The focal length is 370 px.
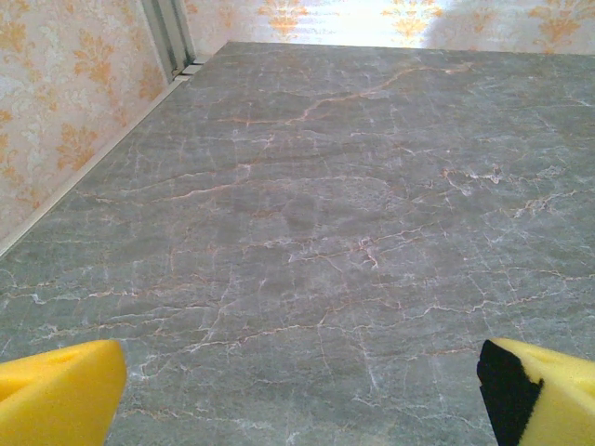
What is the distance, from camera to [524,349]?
0.269 feet

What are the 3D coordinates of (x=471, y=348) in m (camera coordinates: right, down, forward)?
(0.083, 0.058, 0.168)

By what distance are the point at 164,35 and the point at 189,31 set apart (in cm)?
3.5

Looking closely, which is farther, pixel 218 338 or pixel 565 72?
pixel 565 72

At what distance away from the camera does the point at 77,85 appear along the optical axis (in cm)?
35.6

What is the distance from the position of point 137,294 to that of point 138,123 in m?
0.194

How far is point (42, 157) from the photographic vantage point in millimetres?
332

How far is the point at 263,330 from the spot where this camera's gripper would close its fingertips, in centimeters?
9.3

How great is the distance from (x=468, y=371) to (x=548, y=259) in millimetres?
86

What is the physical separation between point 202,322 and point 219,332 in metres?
0.011

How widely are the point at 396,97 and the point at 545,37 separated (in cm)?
17.8

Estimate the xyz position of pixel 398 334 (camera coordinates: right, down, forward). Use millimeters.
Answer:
(51, 53, 176)

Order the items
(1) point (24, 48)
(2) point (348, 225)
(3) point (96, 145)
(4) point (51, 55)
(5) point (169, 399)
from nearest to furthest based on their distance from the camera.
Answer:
(5) point (169, 399), (2) point (348, 225), (1) point (24, 48), (4) point (51, 55), (3) point (96, 145)

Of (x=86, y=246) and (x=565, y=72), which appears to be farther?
(x=565, y=72)

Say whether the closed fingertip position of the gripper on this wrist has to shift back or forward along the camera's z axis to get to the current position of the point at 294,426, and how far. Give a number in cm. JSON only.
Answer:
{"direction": "forward", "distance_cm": 5.8}

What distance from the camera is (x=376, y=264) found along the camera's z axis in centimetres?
20.6

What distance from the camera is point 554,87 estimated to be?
32.3cm

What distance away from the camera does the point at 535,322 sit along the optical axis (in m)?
0.175

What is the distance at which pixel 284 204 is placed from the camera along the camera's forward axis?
0.246 metres

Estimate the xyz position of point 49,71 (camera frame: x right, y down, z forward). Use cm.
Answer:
(-21.9, -13.8, 32.7)

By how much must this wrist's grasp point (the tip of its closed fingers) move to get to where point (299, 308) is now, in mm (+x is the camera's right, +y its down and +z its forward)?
(2, 9, 97)

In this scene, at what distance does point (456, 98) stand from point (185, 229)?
25.7 centimetres

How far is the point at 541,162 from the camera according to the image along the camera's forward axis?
0.255m

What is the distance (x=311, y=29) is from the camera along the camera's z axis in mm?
424

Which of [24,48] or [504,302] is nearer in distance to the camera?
[504,302]

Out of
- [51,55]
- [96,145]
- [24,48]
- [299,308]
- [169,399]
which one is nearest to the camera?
[169,399]

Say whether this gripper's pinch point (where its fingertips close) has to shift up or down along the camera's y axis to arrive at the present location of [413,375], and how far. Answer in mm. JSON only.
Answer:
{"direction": "down", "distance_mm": 33}
